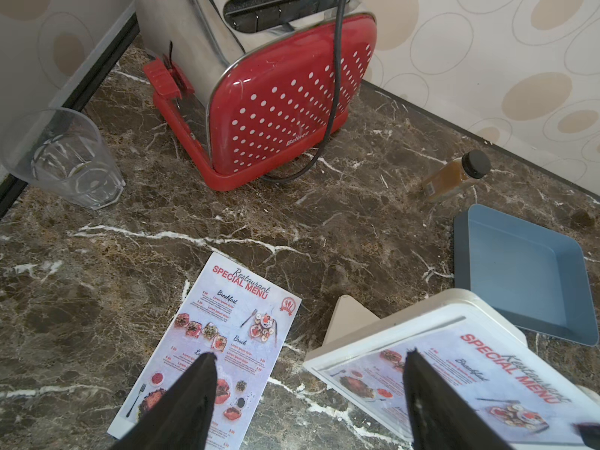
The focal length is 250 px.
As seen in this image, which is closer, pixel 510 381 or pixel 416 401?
pixel 416 401

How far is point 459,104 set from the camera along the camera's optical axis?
542 mm

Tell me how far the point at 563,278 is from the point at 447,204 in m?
0.276

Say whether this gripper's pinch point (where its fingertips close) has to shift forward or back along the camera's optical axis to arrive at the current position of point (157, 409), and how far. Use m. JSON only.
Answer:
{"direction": "back", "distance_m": 0.026}

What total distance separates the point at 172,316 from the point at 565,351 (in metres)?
0.666

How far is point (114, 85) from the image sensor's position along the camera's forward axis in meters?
0.390

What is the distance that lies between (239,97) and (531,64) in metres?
0.544

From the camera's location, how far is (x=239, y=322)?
1.097ft

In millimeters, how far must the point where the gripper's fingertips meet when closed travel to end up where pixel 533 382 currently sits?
163

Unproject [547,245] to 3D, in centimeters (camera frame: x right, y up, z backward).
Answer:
(50.7, -4.0, -49.7)

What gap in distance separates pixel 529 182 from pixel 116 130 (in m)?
0.807

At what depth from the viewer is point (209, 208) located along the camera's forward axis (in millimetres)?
370

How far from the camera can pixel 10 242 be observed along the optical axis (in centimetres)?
30.6

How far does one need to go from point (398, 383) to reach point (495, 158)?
1.821 ft

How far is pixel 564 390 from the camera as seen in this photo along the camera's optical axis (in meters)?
0.150

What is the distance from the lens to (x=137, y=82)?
40.1 cm

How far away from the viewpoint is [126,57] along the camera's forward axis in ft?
1.340

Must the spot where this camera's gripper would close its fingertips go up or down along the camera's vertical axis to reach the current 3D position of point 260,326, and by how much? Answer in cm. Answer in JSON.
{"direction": "down", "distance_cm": 7.6}

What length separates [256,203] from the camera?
38.8cm

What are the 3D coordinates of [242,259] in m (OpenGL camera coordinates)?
(-0.081, -0.046, -0.359)

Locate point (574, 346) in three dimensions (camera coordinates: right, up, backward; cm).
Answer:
(51.2, -21.2, -45.1)

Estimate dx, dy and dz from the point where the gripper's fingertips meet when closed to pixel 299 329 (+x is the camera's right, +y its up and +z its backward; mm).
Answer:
(-4, -86, -254)

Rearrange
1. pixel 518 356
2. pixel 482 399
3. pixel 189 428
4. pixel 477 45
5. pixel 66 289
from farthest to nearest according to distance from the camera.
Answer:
pixel 477 45, pixel 66 289, pixel 482 399, pixel 518 356, pixel 189 428

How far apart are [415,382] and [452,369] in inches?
4.92

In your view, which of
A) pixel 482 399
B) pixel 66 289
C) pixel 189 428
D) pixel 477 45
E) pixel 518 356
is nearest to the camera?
pixel 189 428

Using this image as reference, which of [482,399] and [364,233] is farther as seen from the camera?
[364,233]
